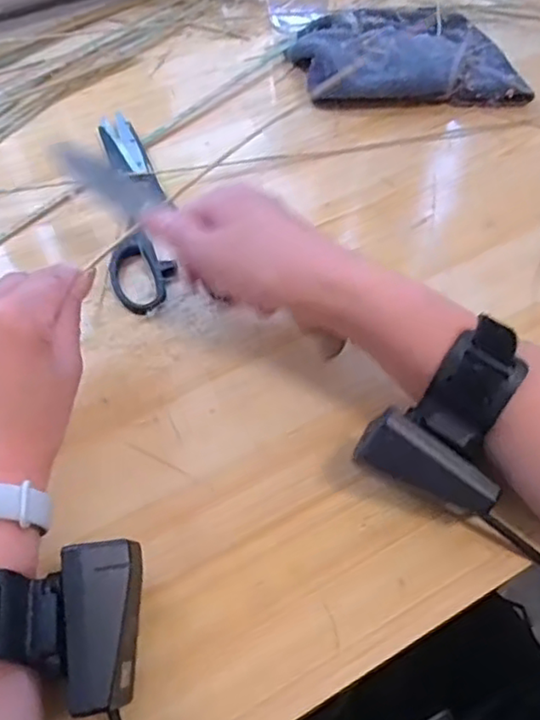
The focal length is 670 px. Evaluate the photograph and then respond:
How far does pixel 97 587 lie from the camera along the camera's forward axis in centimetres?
29.1

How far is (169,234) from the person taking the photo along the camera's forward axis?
0.385 m

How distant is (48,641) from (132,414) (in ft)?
0.467

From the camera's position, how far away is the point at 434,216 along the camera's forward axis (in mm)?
476

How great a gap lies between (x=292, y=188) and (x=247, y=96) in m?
0.112

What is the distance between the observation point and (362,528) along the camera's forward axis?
1.135ft

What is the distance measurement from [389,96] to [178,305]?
0.265 metres

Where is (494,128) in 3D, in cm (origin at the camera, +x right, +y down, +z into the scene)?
(18.2, -18.7, 54.0)

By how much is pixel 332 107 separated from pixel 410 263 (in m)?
0.174

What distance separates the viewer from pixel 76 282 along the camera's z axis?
37.2 cm

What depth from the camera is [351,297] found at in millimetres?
326

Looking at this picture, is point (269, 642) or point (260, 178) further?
point (260, 178)

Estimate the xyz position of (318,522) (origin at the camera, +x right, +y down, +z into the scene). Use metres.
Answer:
(0.026, 0.087, 0.351)

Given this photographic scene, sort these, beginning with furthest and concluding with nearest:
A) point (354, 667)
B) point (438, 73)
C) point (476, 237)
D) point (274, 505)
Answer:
point (438, 73)
point (476, 237)
point (274, 505)
point (354, 667)

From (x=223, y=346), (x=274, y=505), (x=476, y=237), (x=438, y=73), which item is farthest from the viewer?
(x=438, y=73)

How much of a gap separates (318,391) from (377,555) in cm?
10.1

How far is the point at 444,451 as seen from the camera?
1.065 feet

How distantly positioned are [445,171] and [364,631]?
0.341 m

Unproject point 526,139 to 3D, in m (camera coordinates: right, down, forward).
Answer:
(0.203, -0.174, 0.525)

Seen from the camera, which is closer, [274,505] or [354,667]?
[354,667]

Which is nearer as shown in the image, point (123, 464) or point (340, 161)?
point (123, 464)

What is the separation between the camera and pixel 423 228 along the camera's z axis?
47.1cm

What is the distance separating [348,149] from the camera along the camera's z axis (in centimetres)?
52.2
